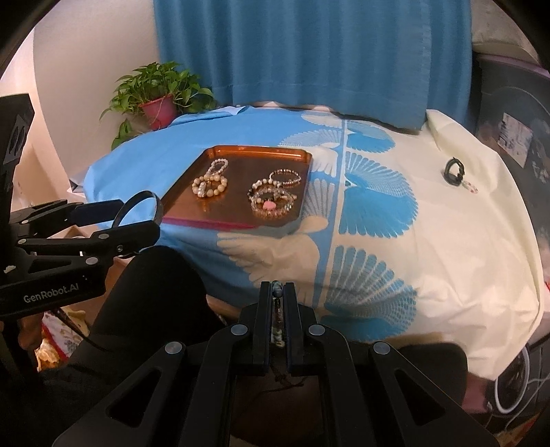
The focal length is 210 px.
Can the camera see the tablecloth right now? (yes/no) -> yes
Say the depth of pixel <343, 245>. Answer in cm. -> Looks like 27.1 cm.
Estimate depth: the can seen at <266, 230>. Answer in cm. Not visible? Then just say "absent". -> absent
Estimate how far from the lens pixel <204, 104> is. Answer in cm. -> About 72.9 cm from the camera.
